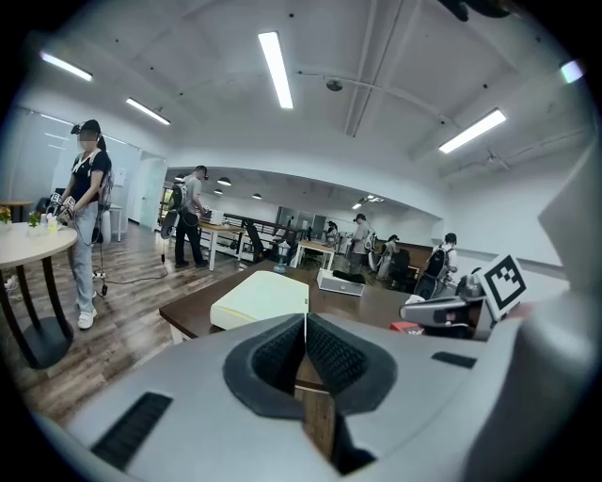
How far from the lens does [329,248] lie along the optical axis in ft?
10.360

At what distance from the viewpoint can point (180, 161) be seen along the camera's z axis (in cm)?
310.3

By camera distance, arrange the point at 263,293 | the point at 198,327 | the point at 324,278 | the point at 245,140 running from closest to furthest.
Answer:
the point at 198,327, the point at 263,293, the point at 324,278, the point at 245,140

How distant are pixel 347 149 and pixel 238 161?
8.381 ft

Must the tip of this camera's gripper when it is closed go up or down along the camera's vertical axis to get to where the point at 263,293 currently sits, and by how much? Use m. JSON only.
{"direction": "down", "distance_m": 0.114}

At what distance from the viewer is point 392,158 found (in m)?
2.627

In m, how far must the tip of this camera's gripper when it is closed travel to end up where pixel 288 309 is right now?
0.308

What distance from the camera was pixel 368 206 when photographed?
14.902 ft

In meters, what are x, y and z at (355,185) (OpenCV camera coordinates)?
(1.103, -1.190, 2.803)

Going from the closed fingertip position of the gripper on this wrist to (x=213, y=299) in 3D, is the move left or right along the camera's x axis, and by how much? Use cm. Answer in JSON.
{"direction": "left", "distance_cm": 31.3}

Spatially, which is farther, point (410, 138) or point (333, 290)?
point (410, 138)

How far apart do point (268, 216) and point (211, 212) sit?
261.3cm

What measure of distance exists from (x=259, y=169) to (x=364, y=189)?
238.3 centimetres

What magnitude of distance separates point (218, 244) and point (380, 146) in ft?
15.177

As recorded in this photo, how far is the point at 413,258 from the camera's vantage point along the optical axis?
3.578 meters

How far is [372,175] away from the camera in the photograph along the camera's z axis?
273.6cm

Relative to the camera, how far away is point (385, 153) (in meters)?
2.635

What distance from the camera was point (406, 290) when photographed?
3128mm

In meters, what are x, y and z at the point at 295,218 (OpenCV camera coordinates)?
(-0.249, -0.772, 4.715)

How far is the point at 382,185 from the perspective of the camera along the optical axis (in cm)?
273.4

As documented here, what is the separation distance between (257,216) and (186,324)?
4891 millimetres

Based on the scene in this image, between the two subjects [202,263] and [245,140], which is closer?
[202,263]

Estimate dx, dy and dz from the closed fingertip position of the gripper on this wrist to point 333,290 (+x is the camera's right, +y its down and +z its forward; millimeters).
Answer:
(155, 209, 621)

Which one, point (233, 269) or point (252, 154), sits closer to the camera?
point (233, 269)

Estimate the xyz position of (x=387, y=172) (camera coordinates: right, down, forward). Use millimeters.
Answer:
(1854, -1530, 2690)

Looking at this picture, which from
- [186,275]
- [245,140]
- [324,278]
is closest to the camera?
[324,278]

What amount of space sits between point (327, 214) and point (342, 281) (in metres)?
4.089
